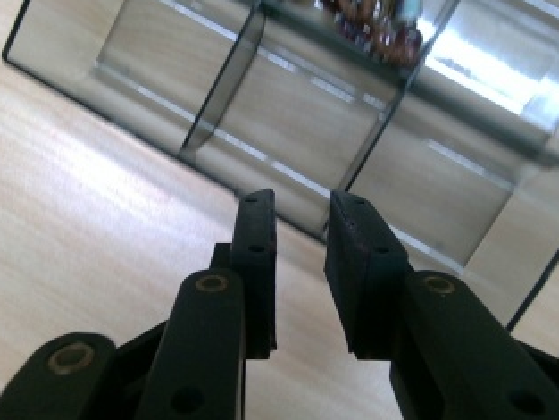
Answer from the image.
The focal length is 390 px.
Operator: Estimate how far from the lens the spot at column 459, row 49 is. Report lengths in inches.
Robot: 6.0 inches
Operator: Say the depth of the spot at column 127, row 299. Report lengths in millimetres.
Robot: 177 millimetres
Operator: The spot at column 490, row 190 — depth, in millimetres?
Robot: 157 millimetres
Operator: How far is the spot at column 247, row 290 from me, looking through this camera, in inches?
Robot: 3.0 inches
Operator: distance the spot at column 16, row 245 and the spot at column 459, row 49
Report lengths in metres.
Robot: 0.212 metres
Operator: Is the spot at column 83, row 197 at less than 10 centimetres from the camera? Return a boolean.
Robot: False
